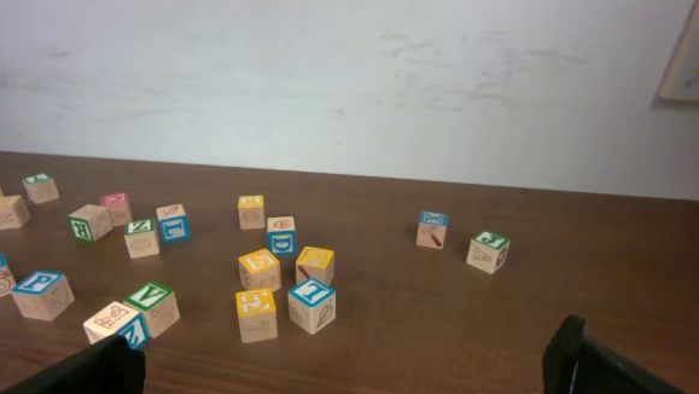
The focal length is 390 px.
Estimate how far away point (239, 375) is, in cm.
29.8
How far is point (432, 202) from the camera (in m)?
0.551
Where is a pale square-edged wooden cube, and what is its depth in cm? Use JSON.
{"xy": [153, 300], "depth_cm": 32.5}
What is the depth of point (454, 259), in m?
0.433
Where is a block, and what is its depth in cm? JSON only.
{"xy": [256, 306], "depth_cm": 31.9}
